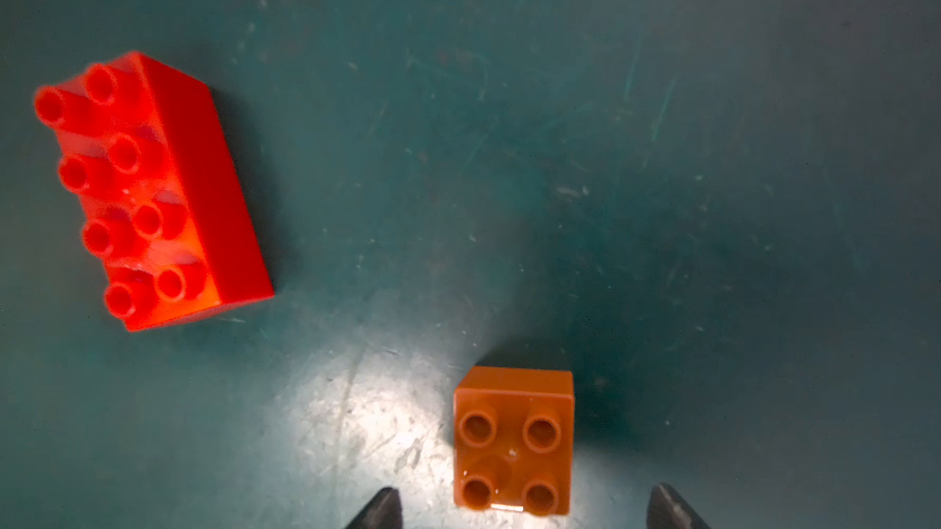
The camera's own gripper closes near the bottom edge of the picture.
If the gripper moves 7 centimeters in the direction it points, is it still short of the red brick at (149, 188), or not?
nope
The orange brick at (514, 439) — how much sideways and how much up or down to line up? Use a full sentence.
To line the gripper up with the orange brick at (514, 439), it should move 0.0 centimeters to the right and 1.8 centimeters up.
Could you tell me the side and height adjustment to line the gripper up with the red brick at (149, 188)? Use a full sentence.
In its own frame, the gripper should go toward the red brick at (149, 188) by 10.3 centimeters to the left and 7.2 centimeters up.
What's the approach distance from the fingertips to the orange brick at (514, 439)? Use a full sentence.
Measured along the approach axis, the fingertips are short of the orange brick at (514, 439) by 0.7 centimeters.
